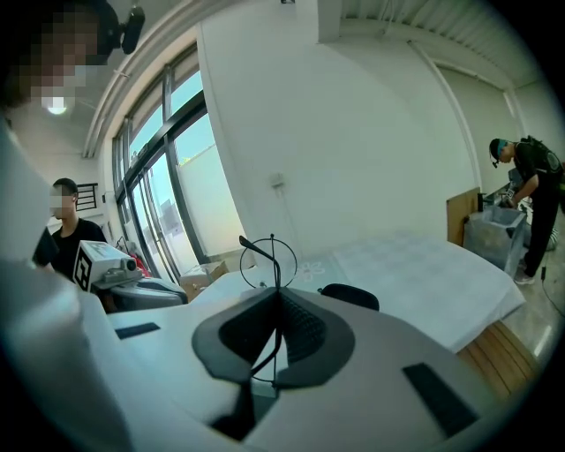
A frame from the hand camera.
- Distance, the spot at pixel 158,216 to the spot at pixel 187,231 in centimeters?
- 80 centimeters.
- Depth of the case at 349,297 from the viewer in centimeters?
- 31 centimeters.
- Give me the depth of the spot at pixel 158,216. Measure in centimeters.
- 165 centimeters.
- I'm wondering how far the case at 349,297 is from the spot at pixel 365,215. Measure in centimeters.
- 68 centimeters.
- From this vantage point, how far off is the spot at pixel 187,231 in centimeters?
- 148 centimeters.
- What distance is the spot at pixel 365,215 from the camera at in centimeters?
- 81 centimeters.
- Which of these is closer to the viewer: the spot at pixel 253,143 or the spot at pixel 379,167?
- The spot at pixel 379,167.
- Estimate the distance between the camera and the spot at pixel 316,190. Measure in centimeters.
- 85 centimeters.
